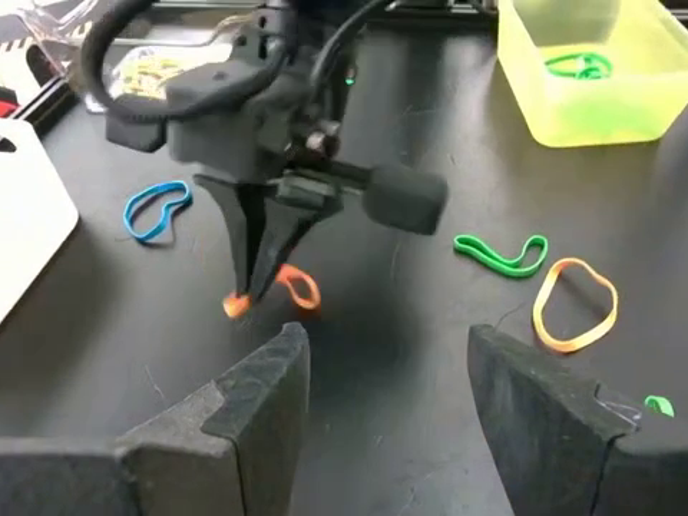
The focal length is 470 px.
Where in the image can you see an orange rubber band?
(297, 287)

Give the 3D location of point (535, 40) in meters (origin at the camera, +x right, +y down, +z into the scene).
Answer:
(0.203, -0.231, 0.491)

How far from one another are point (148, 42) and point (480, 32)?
1.297 ft

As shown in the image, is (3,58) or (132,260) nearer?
(132,260)

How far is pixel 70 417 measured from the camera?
27.7 cm

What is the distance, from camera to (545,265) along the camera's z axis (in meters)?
0.318

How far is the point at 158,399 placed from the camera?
28.0 cm

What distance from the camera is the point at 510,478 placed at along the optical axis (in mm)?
84

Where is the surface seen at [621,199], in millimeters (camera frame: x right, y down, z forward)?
(212, -44, 351)

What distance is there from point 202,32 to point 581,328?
541 mm

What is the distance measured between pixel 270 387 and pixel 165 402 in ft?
0.777

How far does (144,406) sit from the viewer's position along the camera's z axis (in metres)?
0.278

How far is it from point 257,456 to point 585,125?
1.285 ft

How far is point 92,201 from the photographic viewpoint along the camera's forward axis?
40.0 cm

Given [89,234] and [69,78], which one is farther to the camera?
[69,78]

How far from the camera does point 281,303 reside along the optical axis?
0.316m

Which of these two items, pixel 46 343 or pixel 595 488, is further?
pixel 46 343

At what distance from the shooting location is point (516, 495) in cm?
8.2
